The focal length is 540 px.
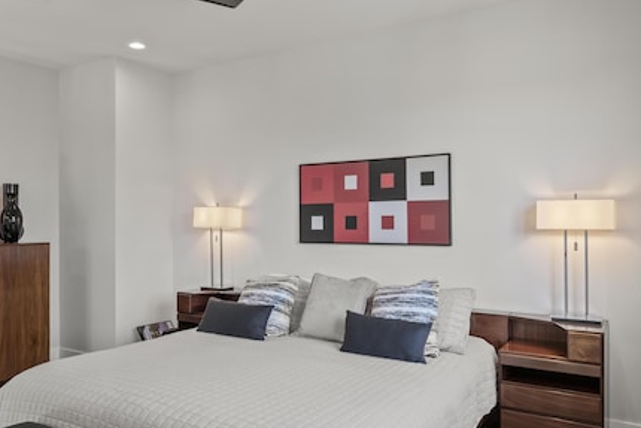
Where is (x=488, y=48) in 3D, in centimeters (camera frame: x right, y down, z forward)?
(114, -113, 371)

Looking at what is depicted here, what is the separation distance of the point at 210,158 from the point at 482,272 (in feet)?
8.81

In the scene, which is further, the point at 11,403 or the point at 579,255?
the point at 579,255

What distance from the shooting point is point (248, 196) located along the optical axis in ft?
15.9

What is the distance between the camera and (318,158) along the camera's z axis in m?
4.47

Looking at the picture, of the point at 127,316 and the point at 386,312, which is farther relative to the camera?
the point at 127,316

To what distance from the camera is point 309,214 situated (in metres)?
4.48

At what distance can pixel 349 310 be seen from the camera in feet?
11.3

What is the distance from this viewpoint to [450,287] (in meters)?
3.84

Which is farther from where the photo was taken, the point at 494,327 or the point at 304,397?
the point at 494,327

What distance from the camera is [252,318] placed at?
3.58 meters

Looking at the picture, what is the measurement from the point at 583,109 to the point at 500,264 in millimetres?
1109

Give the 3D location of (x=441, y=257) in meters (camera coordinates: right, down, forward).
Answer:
(0.86, 0.31, 3.87)

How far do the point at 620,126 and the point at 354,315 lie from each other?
6.44 ft

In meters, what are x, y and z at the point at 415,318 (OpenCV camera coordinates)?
(0.55, 0.61, 3.20)

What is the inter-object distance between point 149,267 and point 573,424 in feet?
12.1

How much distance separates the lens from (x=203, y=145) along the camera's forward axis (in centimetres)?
513

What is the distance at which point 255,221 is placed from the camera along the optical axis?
4801 millimetres

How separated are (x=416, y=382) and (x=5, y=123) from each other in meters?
4.24

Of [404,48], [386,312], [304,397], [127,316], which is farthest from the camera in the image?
[127,316]

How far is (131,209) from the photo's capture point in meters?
4.92

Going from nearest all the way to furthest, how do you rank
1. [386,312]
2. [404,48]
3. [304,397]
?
[304,397], [386,312], [404,48]

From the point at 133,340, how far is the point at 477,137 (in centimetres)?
344
